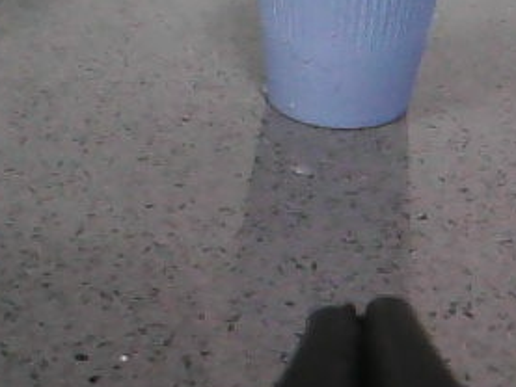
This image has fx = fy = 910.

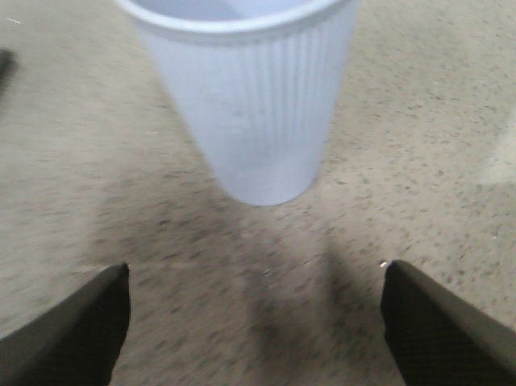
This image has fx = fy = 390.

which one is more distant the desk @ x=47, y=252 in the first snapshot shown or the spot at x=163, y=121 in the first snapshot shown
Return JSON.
{"result": "spot at x=163, y=121 in the first snapshot shown"}

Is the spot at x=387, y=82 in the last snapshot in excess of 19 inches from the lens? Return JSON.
{"result": false}

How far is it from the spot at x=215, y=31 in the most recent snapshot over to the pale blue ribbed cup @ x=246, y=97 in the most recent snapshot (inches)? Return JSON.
{"result_in": 1.1}

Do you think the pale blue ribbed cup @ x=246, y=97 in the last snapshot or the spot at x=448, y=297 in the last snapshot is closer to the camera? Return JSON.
{"result": "spot at x=448, y=297 in the last snapshot"}

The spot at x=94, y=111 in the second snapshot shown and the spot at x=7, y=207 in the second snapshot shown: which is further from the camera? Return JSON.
{"result": "spot at x=94, y=111 in the second snapshot shown"}

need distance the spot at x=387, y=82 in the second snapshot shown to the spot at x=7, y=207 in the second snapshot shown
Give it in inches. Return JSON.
{"result_in": 9.1}

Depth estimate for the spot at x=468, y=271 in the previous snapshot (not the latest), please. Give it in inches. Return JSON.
{"result_in": 10.2}

